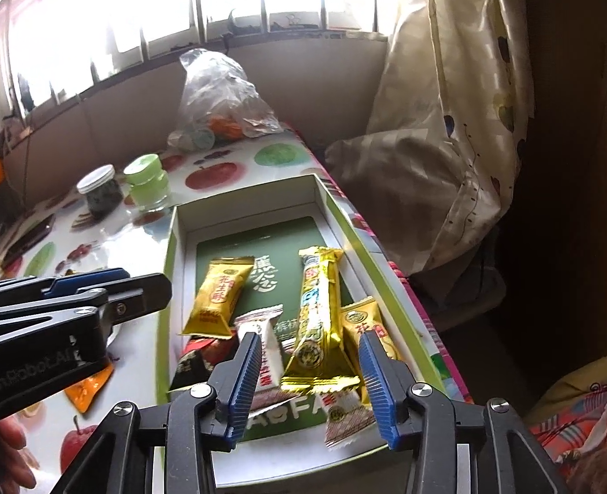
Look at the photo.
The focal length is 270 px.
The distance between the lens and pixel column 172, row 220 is 22.9 centimetres.
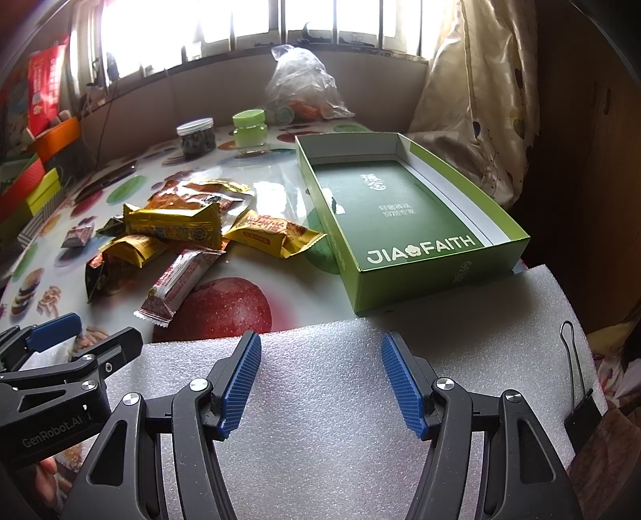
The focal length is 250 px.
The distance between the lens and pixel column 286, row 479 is 7.7 centimetres.
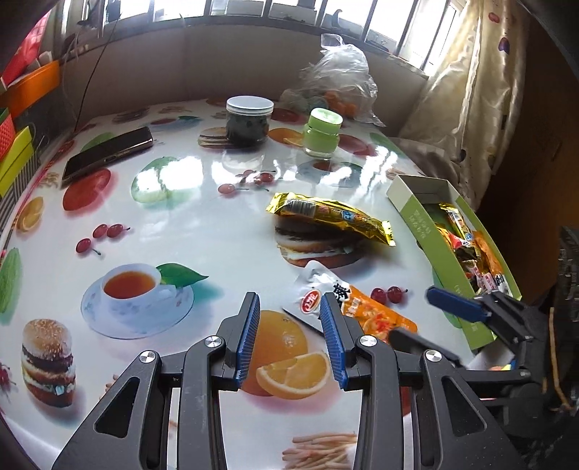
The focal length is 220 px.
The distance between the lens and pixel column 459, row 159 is 49.1 centimetres.
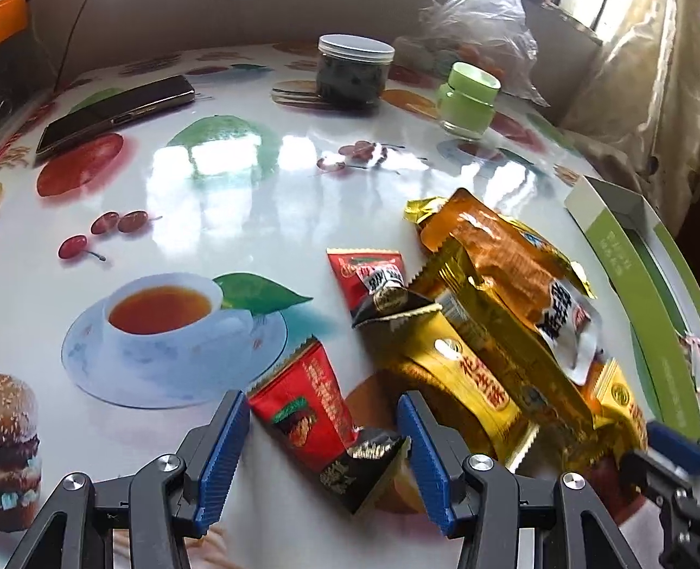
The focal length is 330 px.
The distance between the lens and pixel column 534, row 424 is 12.2 centimetres.
